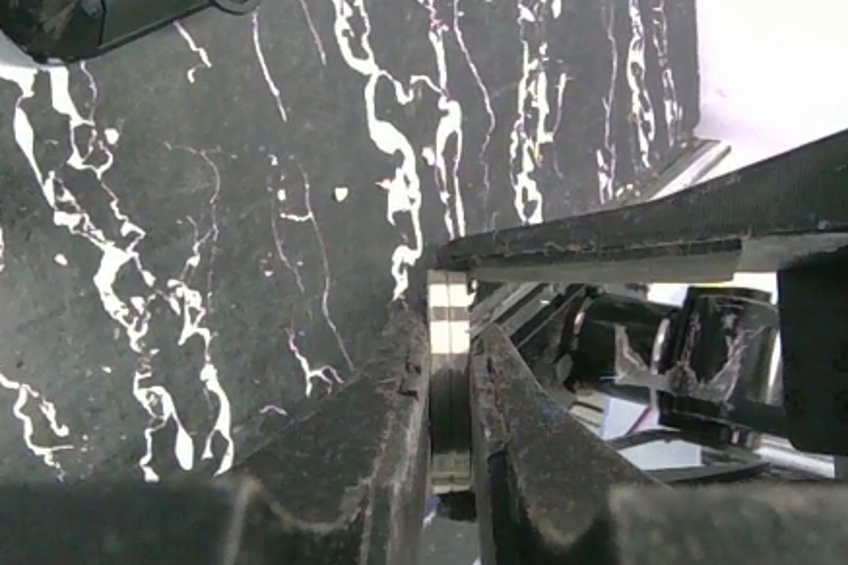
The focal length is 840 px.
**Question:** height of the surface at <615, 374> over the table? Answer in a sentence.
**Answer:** Its height is 0.040 m.

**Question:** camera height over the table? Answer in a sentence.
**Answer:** The camera is at 0.231 m.

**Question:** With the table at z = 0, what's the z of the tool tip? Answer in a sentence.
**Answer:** The tips are 0.148 m up.

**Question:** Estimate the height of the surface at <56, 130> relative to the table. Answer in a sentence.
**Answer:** It's 0.000 m up.

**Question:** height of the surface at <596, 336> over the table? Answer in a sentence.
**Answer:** It's 0.026 m up.

